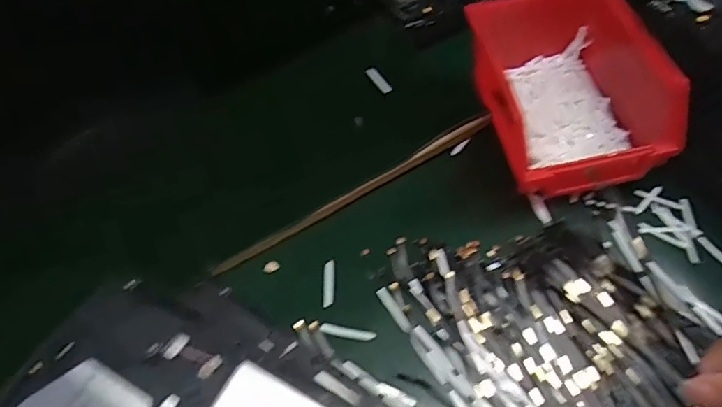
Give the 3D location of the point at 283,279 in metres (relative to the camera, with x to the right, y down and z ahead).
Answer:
(-0.049, 0.048, 0.325)

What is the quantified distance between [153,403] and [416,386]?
0.154m

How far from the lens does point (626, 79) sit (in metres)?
0.359

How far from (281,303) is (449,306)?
10.2cm

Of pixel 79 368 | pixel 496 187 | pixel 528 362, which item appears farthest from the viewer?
pixel 496 187

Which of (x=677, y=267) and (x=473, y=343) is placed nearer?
(x=473, y=343)

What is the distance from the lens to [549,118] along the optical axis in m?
0.390

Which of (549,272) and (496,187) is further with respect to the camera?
(496,187)

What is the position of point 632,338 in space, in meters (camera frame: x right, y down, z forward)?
(0.159, 0.079, 0.302)

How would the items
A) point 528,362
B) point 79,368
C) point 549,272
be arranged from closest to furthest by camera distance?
point 79,368, point 528,362, point 549,272

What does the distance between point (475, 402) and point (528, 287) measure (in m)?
0.079

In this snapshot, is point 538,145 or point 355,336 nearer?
point 355,336

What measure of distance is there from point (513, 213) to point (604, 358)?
0.360 feet

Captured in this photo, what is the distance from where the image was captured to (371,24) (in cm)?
46.2

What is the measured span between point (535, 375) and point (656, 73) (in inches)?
8.09

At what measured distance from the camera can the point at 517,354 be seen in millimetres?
297

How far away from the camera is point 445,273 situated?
0.327m

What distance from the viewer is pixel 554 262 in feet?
1.087

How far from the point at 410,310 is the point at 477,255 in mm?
60

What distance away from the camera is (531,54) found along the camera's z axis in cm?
42.1

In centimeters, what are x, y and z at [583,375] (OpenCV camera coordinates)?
(12.4, 9.6, 28.8)

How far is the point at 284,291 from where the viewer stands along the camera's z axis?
0.319 m

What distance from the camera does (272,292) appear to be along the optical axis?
317 millimetres
